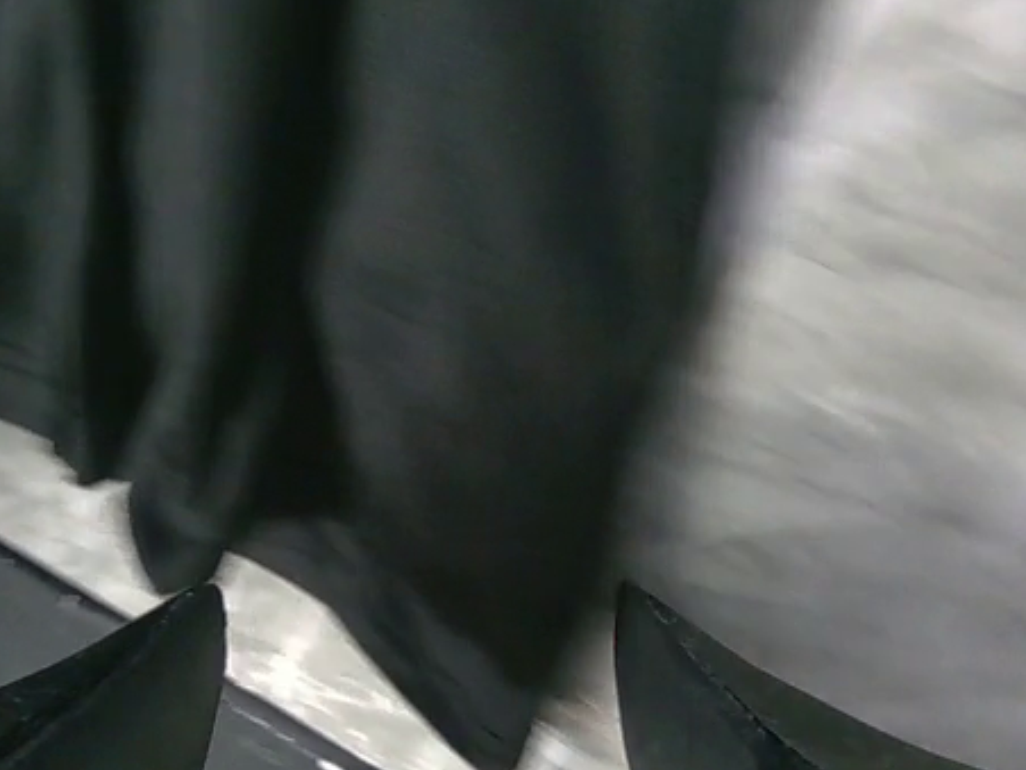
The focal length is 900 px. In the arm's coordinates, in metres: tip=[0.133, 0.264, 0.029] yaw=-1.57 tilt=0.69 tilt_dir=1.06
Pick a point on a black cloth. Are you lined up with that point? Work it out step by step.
Black cloth: at (328, 248)
Going straight down, the gripper lands at: (444, 587)
Gap right in the picture ≈ -0.022 m
Gap up in the picture ≈ 0.054 m
Picture right, in the arm's axes = (cos(yaw), sin(yaw)) = (cos(-1.57), sin(-1.57)) = (0.001, -1.000)
Picture up, in the arm's axes = (-sin(yaw), cos(yaw)) = (1.000, 0.001)
Move = gap right * picture right + gap up * picture up = -0.022 * (0.001, -1.000) + 0.054 * (1.000, 0.001) = (0.054, 0.022) m
New position = tip + move = (0.133, 0.264) + (0.054, 0.022) = (0.187, 0.286) m
Distance to move = sqrt(0.054^2 + 0.022^2) = 0.058 m
Lined up (within 0.02 m)? 0.058 >= 0.02, so no
